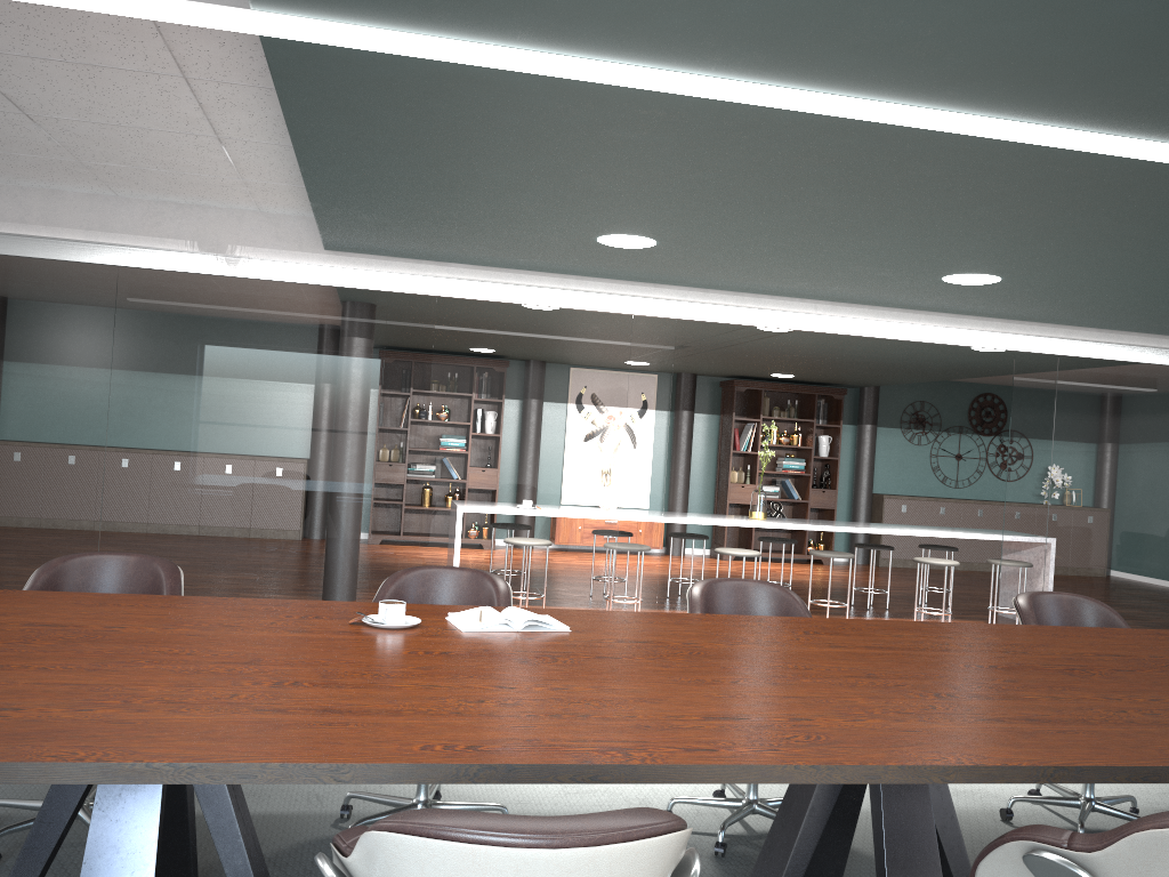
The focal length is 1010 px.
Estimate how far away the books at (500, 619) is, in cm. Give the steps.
Opposite edges: (447, 620), (560, 621)
True size ≈ 29.1 cm
Apparent size = √((560 − 447)² + (621 − 620)²) = 113 px
Distance from the camera = focal length × true size / apparent size = 1010 × 29.1 / 113 = 260.1 cm
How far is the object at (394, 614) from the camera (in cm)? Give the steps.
Opposite edges: (361, 620), (421, 620)
True size ≈ 14.8 cm
Apparent size = 421 − 361 = 60 px
Distance from the camera = focal length × true size / apparent size = 1010 × 14.8 / 60 = 249.1 cm
